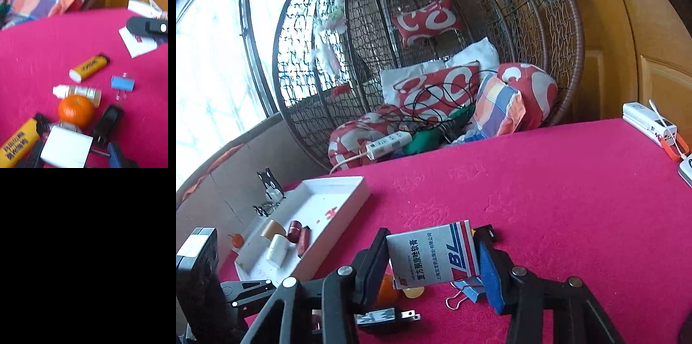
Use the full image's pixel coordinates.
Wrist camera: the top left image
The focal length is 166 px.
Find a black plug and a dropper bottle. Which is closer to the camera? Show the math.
Black plug: at (107, 122), depth ≈ 16.7 cm
Dropper bottle: at (78, 92), depth ≈ 20.3 cm
Comparison: 16.7 < 20.3
Answer: black plug
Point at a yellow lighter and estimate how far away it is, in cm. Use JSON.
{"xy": [15, 146], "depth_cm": 15.6}
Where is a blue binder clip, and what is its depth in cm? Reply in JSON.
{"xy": [122, 83], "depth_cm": 23.4}
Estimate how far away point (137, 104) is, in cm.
22.4
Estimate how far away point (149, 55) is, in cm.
32.4
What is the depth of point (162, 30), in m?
0.12
